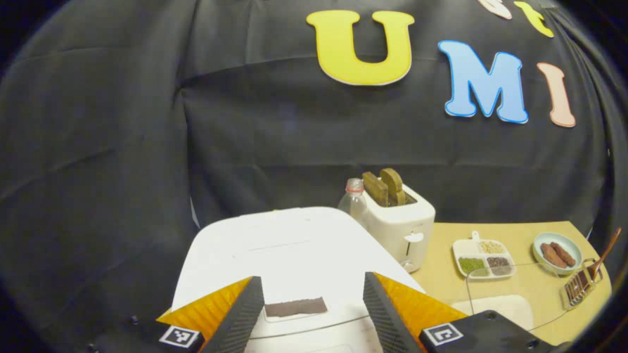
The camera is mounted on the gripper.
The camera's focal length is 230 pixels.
the spot at <375, 97> distance to camera: 666mm
excess range of the spot at <473, 305> relative to the spot at <244, 293>: 166mm
estimated depth of the spot at <441, 252>: 495mm
camera depth of the spot at <245, 159>: 823mm
